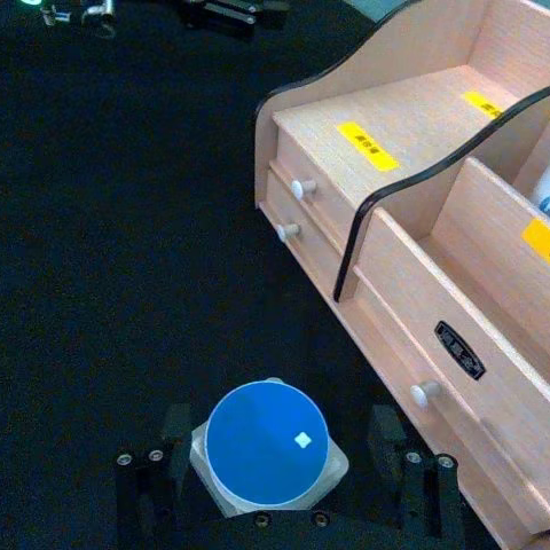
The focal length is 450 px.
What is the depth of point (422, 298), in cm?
22.1
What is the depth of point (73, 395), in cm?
25.9
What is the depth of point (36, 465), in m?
0.24
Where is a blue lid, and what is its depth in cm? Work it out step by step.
Location: (266, 446)
Opposite edges: (211, 470), (321, 415)
Size in pixels = √((321 − 211)² + (470 − 415)²) = 123 px
Physical size ≈ 5.2 cm
Distance = focal length × physical size / size in pixels = 450 × 5.2 / 123 = 19.0 cm
